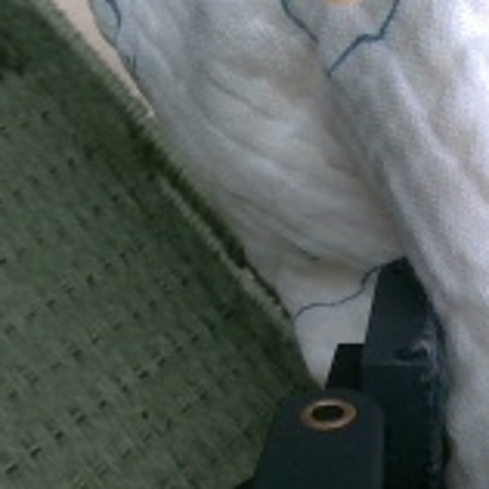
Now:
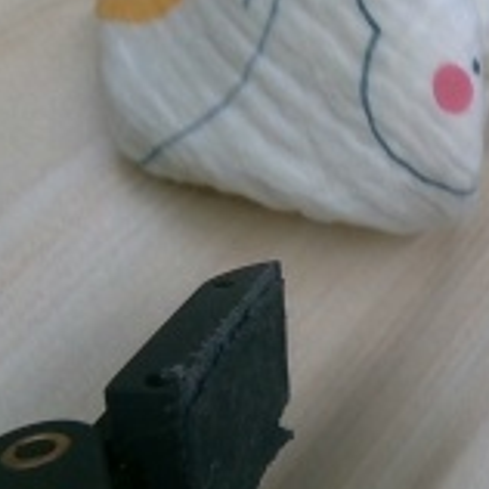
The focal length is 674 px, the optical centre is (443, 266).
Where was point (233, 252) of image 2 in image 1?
out of view
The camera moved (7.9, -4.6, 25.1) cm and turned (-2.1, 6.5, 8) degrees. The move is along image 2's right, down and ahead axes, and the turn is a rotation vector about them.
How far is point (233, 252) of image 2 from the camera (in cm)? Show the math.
Same point in image 1: out of view, so can't triangulate
Estimated depth ≈ 14.0 cm
